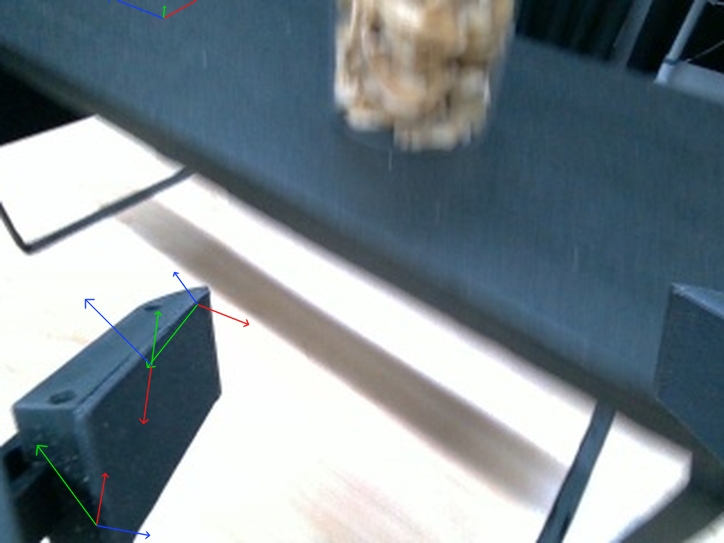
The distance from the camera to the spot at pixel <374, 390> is 353 millimetres.
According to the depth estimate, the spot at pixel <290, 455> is 314 millimetres from the camera.
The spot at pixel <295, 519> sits 286 millimetres from the camera.
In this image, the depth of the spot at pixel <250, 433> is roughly 323 millimetres.
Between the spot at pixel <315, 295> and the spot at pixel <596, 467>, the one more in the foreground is the spot at pixel <596, 467>.
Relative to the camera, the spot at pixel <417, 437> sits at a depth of 327 millimetres.
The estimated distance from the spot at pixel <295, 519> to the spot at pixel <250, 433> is 63 millimetres.
